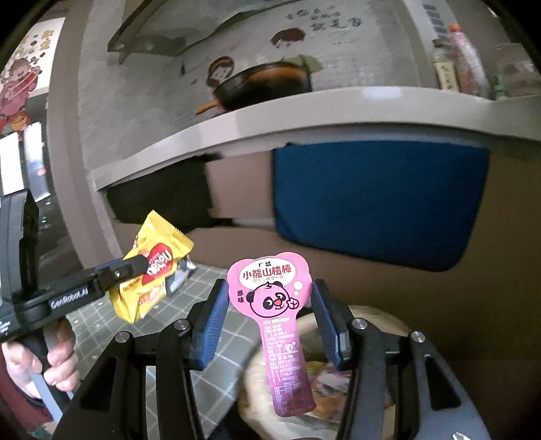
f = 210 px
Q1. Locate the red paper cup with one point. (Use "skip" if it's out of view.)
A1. skip

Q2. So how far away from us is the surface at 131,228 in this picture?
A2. 28.5 inches

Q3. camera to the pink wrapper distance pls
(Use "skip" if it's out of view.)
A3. 4.2 inches

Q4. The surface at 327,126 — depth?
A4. 11.4 inches

